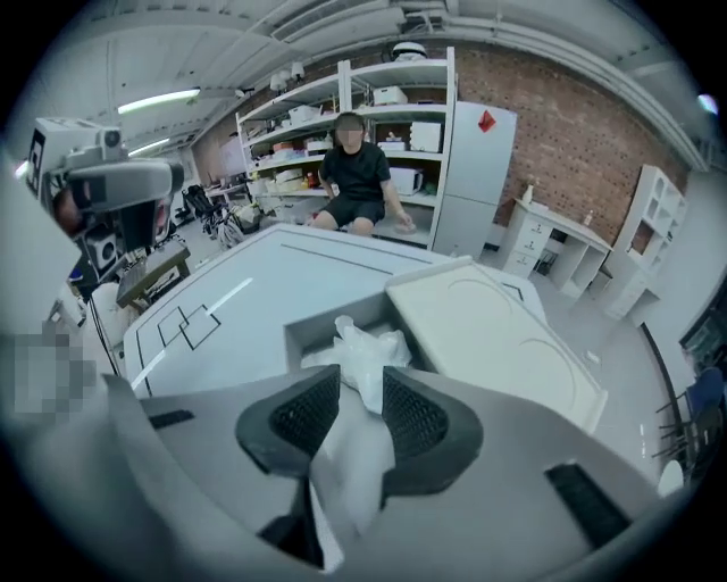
What is the distance between pixel 236,174 and pixel 506,258, measured point to point, in metres? Tell me briefly.
Answer:
Roughly 4.99 m in a straight line.
Compute the depth of pixel 403,152 in camera coordinates. (Unit: metres) Tell me briefly.
Answer:
I'd estimate 1.35 m.
What's the distance to pixel 412,185 from the camera position, in metres? Tell me briefly.
Answer:
The depth is 1.53 m.
What's the z-distance of pixel 306,224 from the camera, in metres? Tell me briefly.
Answer:
Somewhere near 2.41 m.
Which of pixel 236,174 and pixel 454,248 is at the front, depth-wise? Tell me briefly.
Answer:
Pixel 454,248.
Under 3 m from the camera, pixel 506,258? Return a boolean.
Answer:
true
If I'm looking through this camera, how far away is pixel 420,165, in metres? Tell me briefly.
Answer:
About 1.72 m.
